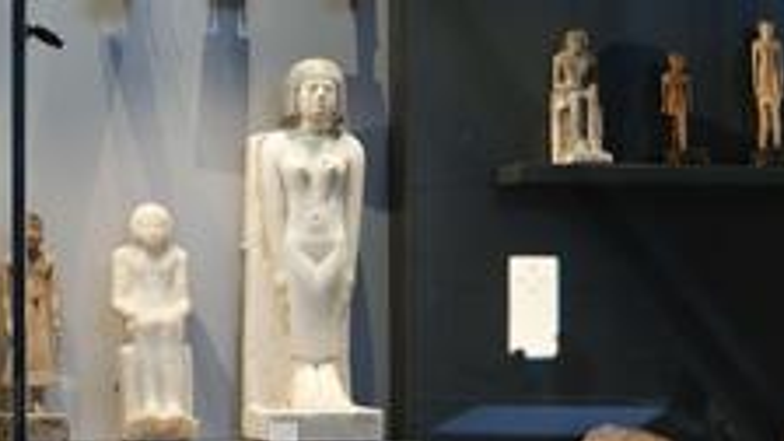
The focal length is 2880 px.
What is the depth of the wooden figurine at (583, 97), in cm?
454.3
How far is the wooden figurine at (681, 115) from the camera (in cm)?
459.0
